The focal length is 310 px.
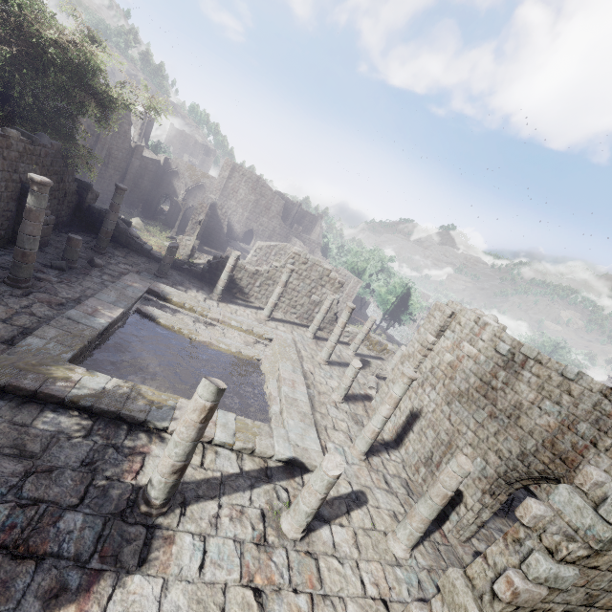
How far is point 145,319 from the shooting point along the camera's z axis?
13.8 meters

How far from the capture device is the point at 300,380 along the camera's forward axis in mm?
14422

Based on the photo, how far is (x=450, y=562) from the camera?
9.35 m

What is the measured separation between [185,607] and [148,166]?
49355mm

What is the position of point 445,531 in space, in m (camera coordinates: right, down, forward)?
(4.81, 7.78, 10.58)

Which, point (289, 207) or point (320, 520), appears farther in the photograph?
point (289, 207)

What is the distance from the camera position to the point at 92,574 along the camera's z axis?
5.16m

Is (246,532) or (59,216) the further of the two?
(59,216)

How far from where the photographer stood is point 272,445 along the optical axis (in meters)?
9.63

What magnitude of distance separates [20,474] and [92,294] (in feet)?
28.2

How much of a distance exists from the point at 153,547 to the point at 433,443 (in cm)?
1051

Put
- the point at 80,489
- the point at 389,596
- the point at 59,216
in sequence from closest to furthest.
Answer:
the point at 80,489 < the point at 389,596 < the point at 59,216

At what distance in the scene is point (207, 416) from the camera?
5883 millimetres

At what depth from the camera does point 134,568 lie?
18.0ft

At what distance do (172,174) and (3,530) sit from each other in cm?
4930

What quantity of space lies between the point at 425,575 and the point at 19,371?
473 inches

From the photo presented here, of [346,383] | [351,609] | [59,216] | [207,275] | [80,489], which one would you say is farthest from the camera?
[207,275]

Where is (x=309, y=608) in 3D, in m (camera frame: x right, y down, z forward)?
(0.07, 6.29, 6.36)

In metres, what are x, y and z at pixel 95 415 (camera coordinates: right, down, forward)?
(-5.47, 2.84, 7.94)

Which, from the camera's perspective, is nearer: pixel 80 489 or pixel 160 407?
pixel 80 489

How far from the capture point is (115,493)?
6438mm

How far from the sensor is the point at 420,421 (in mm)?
13500

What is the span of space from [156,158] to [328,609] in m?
52.5
